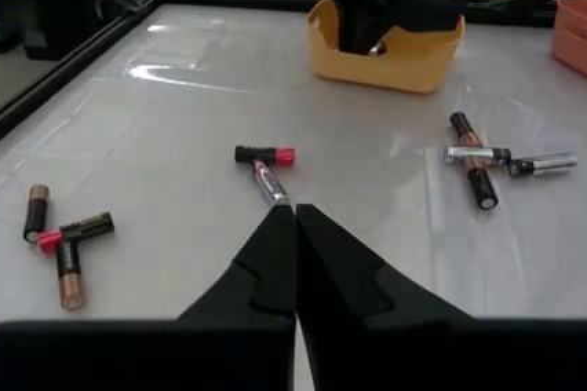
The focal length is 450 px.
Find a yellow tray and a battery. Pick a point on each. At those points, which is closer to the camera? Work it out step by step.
Yellow tray: at (409, 68), depth ≈ 43.8 cm
Battery: at (532, 165), depth ≈ 34.4 cm
Depths: 34.4 < 43.8
Closer: battery
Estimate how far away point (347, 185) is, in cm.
34.8
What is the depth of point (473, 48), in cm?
53.7
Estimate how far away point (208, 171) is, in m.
0.36
